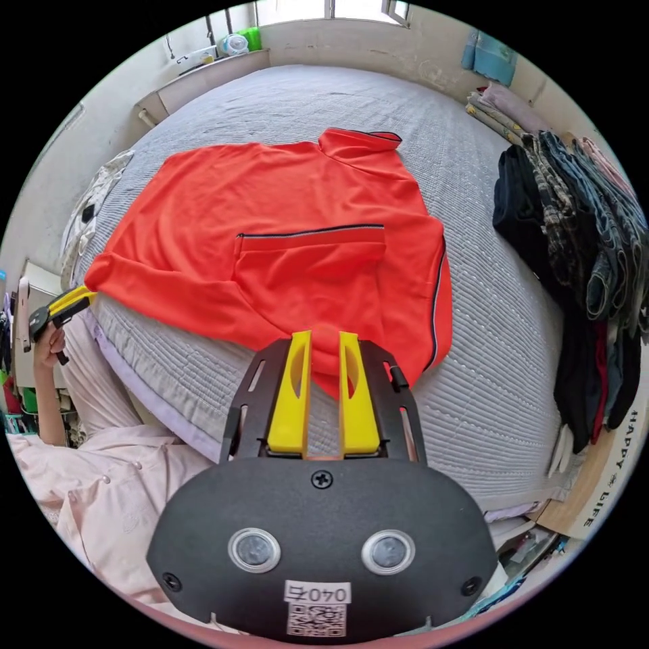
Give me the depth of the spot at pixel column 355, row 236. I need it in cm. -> Its depth is about 18.9 cm.
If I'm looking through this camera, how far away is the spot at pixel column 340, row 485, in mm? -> Around 42 mm.
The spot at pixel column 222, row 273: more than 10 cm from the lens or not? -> yes
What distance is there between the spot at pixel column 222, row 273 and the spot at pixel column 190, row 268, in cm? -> About 5.3 cm apart.
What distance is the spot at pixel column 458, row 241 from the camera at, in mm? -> Somewhere near 234 mm.
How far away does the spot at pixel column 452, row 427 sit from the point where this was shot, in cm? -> The depth is 19.0 cm.
